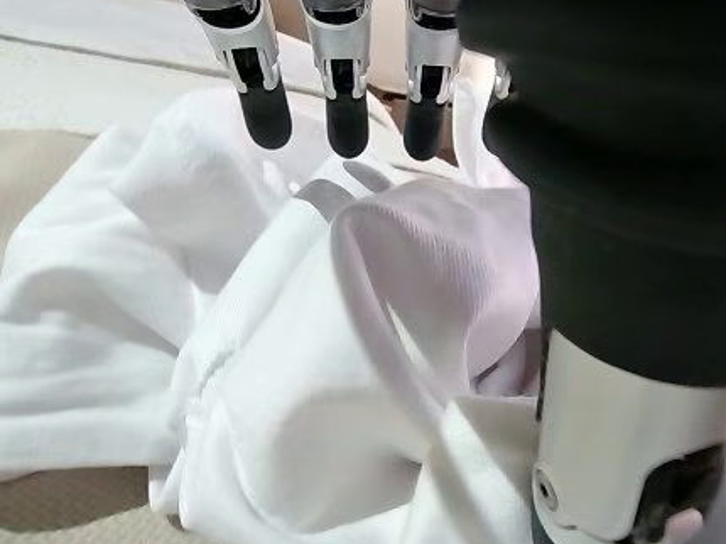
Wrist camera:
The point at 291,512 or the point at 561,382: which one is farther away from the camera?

I'd go with the point at 291,512.

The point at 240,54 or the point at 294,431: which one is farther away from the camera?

I'd go with the point at 240,54.

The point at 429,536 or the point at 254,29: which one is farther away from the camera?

I'd go with the point at 254,29.

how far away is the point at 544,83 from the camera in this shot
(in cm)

Its depth is about 5.0 centimeters.

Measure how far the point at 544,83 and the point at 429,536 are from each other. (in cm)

7.3 centimeters

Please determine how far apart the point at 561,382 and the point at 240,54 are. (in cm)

Estimated: 12.1 centimeters.

